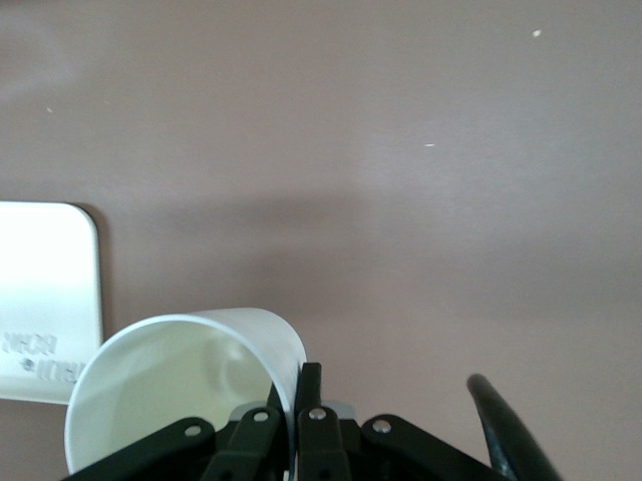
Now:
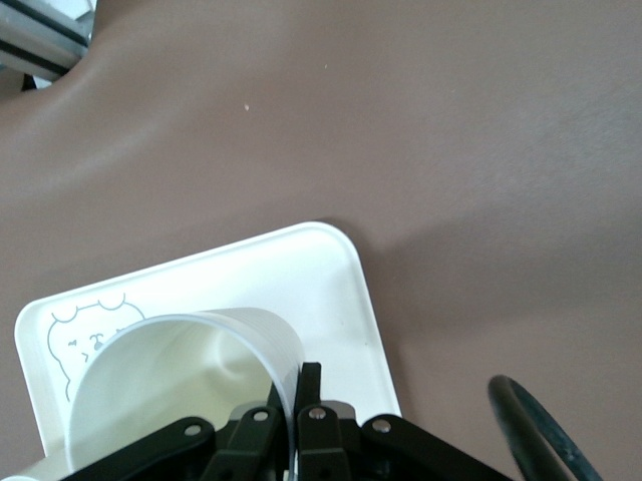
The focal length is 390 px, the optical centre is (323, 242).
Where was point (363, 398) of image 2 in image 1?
[83, 324]
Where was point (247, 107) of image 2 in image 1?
[47, 107]
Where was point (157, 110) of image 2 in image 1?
out of view
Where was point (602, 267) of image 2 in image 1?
[234, 283]
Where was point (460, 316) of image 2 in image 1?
[151, 289]
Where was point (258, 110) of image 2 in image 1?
[54, 112]
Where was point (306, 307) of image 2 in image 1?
[59, 256]
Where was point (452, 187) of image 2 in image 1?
[163, 208]
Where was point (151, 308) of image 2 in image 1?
out of view
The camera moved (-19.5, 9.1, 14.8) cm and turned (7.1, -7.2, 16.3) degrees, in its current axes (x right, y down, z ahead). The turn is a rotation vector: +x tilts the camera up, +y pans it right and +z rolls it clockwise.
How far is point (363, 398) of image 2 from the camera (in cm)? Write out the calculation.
Same point in image 1: (83, 324)
Lens distortion: small
With the camera's turn undone = (83, 324) rotated by (-7.1, 7.2, -16.3) degrees = (175, 426)
Shift in x = 175 - 363 = -188 px
Pixels from centre = 175 - 323 = -148 px
Depth = (focal length · move right - pixels from centre · move ahead) / shift = (390 · (-19.5) - (-148) · 14.8) / (-188) = (-7605 - (-2190.4)) / (-188) = -5414.6 / (-188) = 28.8 cm
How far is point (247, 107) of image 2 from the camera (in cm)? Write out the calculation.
Same point in image 1: (47, 107)
Lens distortion: small
With the camera's turn undone = (47, 107) rotated by (-7.1, 7.2, -16.3) degrees = (102, 234)
Shift in x = 102 - 247 = -145 px
Pixels from centre = 102 - 323 = -221 px
Depth = (focal length · move right - pixels from centre · move ahead) / shift = (390 · (-19.5) - (-221) · 14.8) / (-145) = (-7605 - (-3270.8)) / (-145) = -4334.2 / (-145) = 29.9 cm
